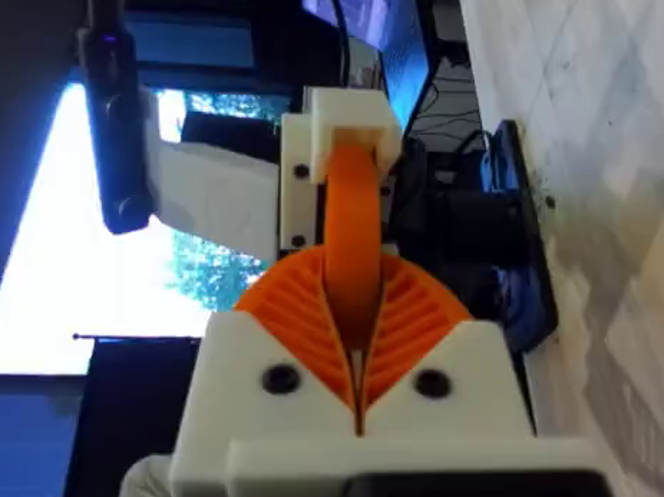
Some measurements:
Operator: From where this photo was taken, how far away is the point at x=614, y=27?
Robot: The depth of the point at x=614, y=27 is 0.316 metres.
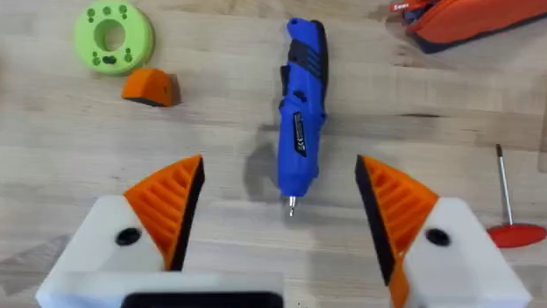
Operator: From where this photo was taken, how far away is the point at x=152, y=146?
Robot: The depth of the point at x=152, y=146 is 0.402 metres.
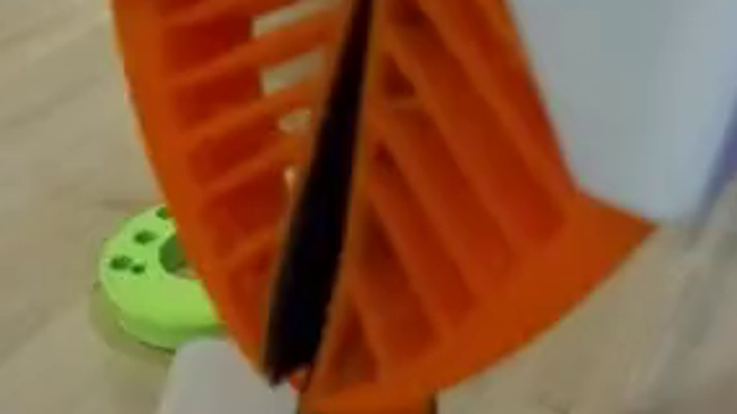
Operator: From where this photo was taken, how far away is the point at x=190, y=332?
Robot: The depth of the point at x=190, y=332 is 0.388 metres.
